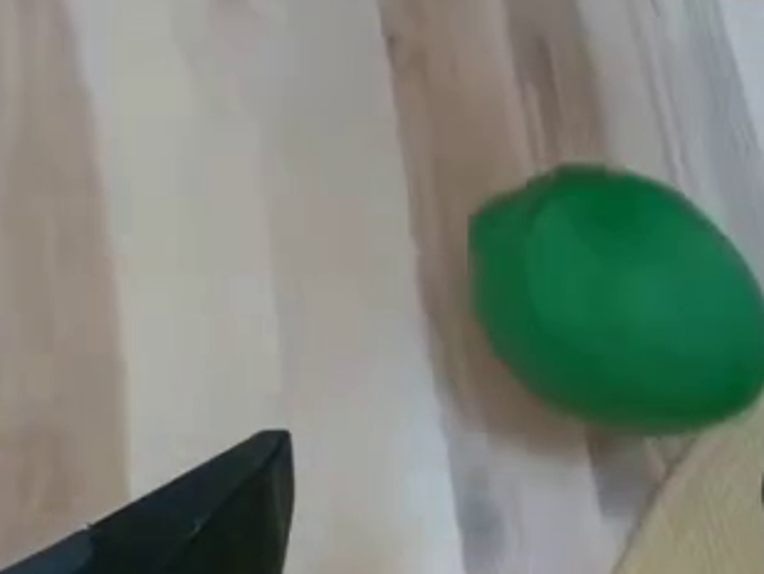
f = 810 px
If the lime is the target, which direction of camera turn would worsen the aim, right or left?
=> Left.
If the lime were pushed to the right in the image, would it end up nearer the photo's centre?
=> No.
